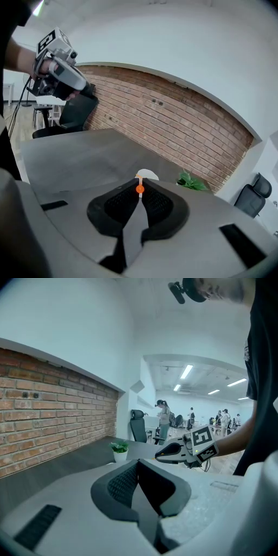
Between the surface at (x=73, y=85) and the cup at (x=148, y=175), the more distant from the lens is the cup at (x=148, y=175).
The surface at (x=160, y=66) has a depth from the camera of 52cm.
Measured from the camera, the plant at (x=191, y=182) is 32cm away.
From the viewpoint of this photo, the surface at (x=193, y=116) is 62cm away.
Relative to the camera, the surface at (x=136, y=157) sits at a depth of 58cm.
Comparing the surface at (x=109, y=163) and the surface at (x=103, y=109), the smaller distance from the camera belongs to the surface at (x=109, y=163).
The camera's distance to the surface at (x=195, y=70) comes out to 44cm.
